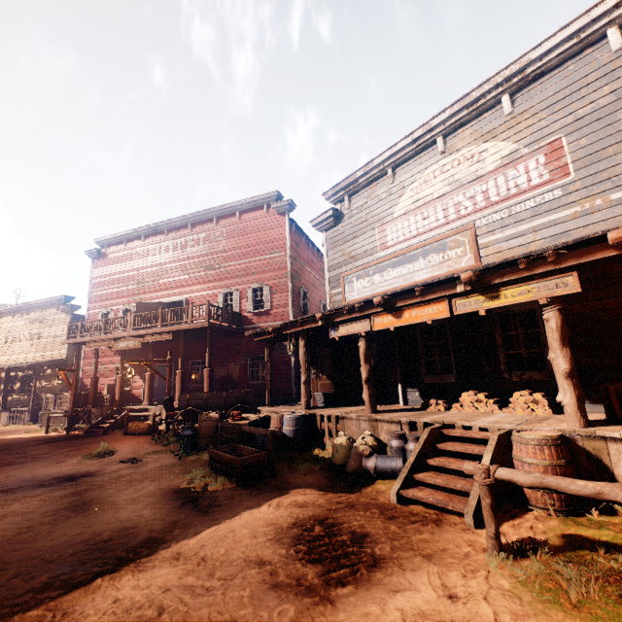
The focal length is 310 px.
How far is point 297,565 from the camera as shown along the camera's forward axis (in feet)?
11.1

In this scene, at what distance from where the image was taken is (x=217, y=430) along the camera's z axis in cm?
894

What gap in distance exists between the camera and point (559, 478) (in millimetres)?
3039

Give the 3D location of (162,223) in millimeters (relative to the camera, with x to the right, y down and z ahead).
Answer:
(-10075, -5979, 21141)

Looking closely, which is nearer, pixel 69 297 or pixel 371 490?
pixel 371 490

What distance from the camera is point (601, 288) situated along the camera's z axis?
5.98 m

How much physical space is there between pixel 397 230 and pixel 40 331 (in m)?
27.5

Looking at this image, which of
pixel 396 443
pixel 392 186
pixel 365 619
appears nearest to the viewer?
pixel 365 619

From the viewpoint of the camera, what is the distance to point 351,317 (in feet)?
26.3

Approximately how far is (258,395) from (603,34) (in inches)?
671

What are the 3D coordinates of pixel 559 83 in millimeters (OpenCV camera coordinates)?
(5436, -4989, 6809)

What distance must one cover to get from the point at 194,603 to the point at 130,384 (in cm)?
2007

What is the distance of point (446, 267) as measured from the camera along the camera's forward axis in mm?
6293

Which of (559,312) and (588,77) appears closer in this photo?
(559,312)

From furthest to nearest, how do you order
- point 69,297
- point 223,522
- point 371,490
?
point 69,297 > point 371,490 > point 223,522

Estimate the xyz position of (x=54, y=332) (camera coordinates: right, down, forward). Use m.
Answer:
(-19.05, 1.63, 23.14)

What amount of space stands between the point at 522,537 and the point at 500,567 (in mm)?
734

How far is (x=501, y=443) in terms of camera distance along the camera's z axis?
4.94m

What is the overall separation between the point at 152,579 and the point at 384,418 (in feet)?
16.7

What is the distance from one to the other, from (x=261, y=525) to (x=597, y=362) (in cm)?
664

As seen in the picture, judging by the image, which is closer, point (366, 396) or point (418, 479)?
point (418, 479)

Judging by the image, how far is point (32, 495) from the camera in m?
6.17

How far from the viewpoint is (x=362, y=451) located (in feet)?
21.4
